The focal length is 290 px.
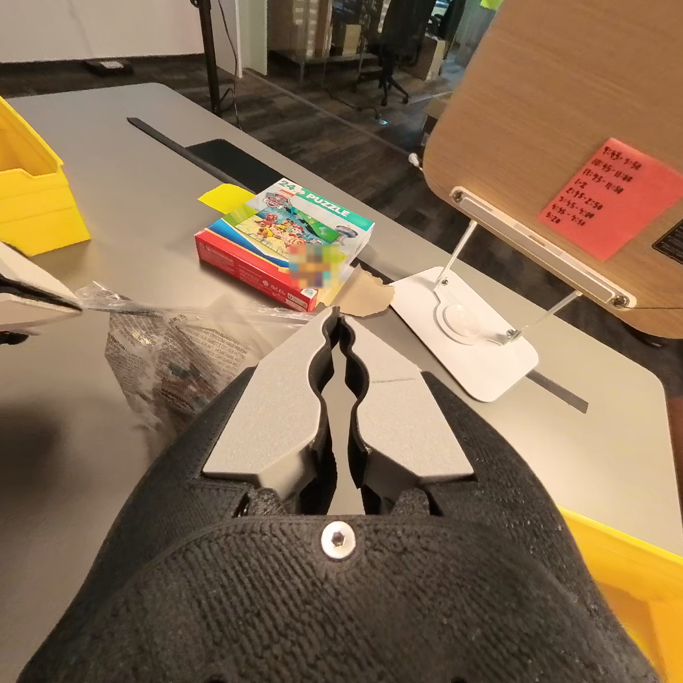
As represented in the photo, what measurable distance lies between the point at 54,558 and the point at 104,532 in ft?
0.100

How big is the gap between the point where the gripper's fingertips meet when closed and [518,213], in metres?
0.279

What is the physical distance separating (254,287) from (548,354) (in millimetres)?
465

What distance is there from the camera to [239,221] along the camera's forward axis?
0.413 meters

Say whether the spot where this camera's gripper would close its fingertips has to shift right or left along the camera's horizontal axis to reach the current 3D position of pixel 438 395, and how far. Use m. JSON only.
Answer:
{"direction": "right", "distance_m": 0.029}

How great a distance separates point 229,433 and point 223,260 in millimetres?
364

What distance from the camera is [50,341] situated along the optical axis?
300 millimetres

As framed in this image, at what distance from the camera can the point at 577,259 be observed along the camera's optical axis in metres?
0.292

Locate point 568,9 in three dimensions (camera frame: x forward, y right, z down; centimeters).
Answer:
(24.8, 19.6, -28.7)

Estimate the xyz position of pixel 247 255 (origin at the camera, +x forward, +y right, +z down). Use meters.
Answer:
(0.378, -0.125, -0.114)

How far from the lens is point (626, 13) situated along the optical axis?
230 millimetres

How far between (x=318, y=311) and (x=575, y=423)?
1.264ft

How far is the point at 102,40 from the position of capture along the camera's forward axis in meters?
2.115

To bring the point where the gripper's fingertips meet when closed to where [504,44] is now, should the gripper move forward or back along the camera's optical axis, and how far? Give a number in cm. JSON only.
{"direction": "forward", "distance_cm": 12.4}

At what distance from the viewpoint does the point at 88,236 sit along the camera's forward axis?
379mm

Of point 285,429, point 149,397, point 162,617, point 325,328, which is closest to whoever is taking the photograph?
point 162,617

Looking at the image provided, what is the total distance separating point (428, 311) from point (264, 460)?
1.366 feet

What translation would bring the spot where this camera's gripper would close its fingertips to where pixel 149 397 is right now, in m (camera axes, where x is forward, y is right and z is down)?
(0.069, -0.149, 0.057)

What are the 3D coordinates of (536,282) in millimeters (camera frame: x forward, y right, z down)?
(1804, 1229, -371)

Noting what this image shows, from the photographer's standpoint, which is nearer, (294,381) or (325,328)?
(294,381)

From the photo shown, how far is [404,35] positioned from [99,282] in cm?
379.9

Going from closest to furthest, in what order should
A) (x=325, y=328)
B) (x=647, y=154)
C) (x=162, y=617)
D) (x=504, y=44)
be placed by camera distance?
(x=162, y=617) → (x=325, y=328) → (x=647, y=154) → (x=504, y=44)

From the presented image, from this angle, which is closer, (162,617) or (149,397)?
(162,617)

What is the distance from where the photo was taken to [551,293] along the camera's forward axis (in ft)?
5.811

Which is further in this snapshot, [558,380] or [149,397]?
[558,380]

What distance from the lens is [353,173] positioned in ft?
6.910

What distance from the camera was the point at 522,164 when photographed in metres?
0.297
